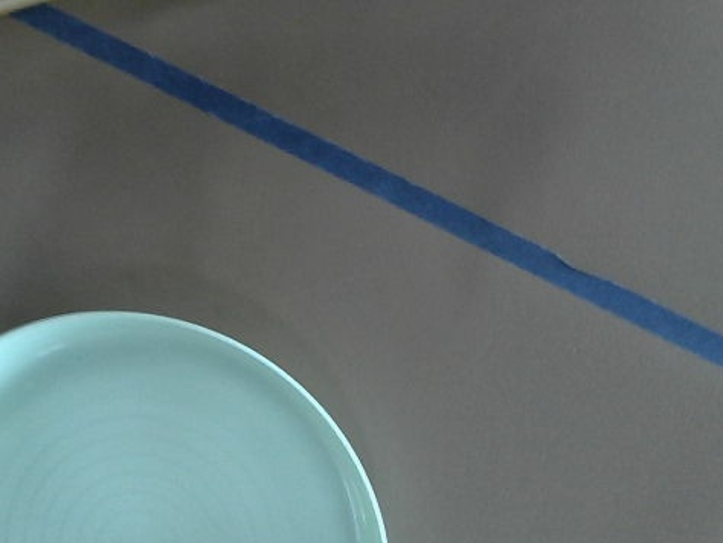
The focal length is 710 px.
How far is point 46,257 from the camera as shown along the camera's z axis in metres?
0.262

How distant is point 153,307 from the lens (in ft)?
0.857

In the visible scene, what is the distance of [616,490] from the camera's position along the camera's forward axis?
0.253 meters

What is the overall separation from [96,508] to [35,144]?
0.448 feet

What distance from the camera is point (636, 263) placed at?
24.9 cm

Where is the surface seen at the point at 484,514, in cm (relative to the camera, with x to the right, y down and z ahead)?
(4.4, 8.7, 25.7)

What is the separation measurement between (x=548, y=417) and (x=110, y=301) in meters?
0.165

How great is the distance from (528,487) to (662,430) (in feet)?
0.165

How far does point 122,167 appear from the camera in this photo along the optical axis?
255mm

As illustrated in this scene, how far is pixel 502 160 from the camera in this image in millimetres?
249

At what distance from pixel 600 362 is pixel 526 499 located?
55 mm

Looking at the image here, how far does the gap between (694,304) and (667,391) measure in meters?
0.032

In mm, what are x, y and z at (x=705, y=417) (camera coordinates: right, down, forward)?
(119, 50, 249)

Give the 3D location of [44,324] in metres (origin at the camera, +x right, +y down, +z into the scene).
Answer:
(-0.111, 0.018, 0.246)

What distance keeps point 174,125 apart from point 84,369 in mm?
94

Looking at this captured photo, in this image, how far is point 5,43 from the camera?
25.2cm

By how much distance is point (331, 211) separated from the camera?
250 mm

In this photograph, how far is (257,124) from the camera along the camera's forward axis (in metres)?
0.254
